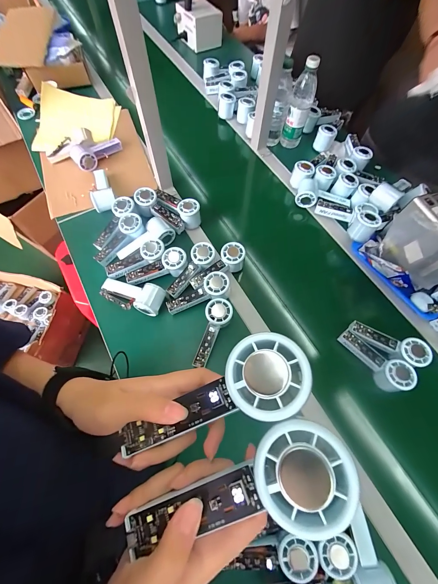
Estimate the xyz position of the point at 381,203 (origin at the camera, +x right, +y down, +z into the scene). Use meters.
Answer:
(0.409, -0.224, 0.624)

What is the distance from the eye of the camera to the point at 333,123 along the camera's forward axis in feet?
2.755

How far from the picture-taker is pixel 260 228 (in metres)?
1.346

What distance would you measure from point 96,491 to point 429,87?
0.873 m

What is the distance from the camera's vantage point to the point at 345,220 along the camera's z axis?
0.674 metres

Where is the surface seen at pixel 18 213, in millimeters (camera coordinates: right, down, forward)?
(-874, -342, 1078)

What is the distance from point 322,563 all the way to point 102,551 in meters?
0.355

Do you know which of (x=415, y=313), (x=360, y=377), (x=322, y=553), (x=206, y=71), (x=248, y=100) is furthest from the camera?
(x=206, y=71)

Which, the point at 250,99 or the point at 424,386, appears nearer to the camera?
the point at 424,386

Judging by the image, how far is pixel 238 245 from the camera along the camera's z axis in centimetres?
59.2

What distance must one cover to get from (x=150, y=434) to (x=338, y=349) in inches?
25.01

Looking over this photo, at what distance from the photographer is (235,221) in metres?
1.350

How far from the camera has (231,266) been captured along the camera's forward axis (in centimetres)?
61.6

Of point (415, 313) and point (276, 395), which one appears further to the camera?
point (415, 313)

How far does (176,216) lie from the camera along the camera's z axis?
25.73 inches

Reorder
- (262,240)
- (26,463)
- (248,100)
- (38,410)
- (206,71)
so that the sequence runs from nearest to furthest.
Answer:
1. (26,463)
2. (38,410)
3. (248,100)
4. (206,71)
5. (262,240)

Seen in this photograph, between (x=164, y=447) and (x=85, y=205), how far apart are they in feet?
2.326

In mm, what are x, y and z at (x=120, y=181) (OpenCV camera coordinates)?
(-310, -349, 780)

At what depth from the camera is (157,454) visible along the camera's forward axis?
19.4 cm

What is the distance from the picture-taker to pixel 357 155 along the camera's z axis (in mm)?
736

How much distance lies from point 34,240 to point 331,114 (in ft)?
4.476

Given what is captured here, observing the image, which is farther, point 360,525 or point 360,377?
point 360,377

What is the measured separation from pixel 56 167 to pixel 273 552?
3.405ft
